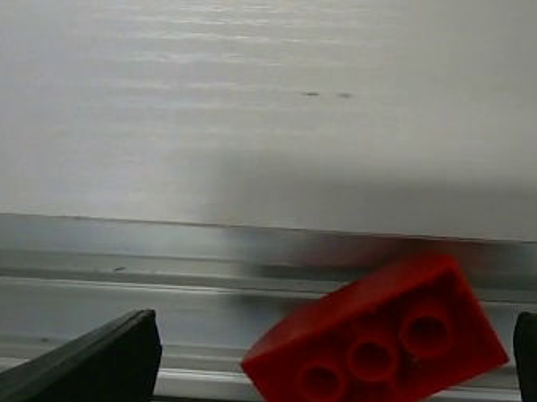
> Along the gripper's forward direction, how far do the fingertips have left to the metal rail @ <27, 270>? Don't guess: give "not visible" if it isn't shown.
25 mm
